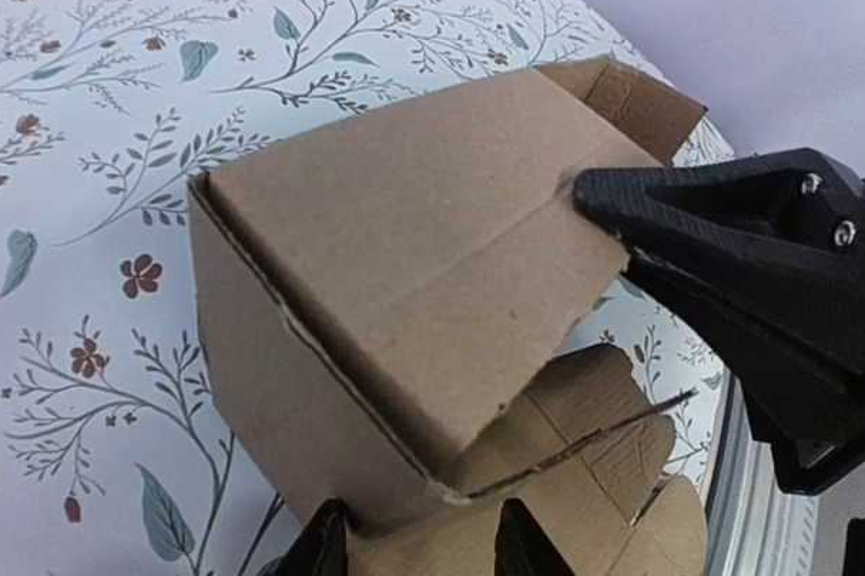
Distance, please: fingertips to the box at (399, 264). -> Around 2.3 inches
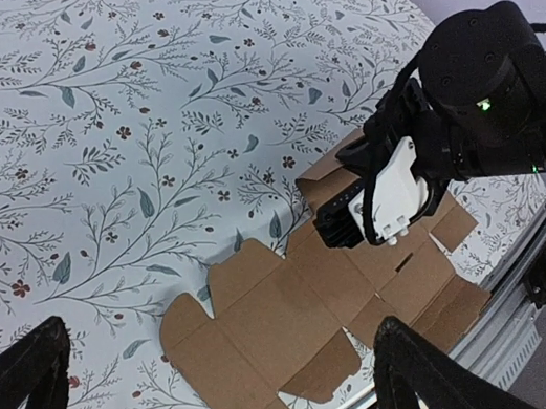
Distance, please: fingertips to the cardboard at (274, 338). -> Around 10.6 inches
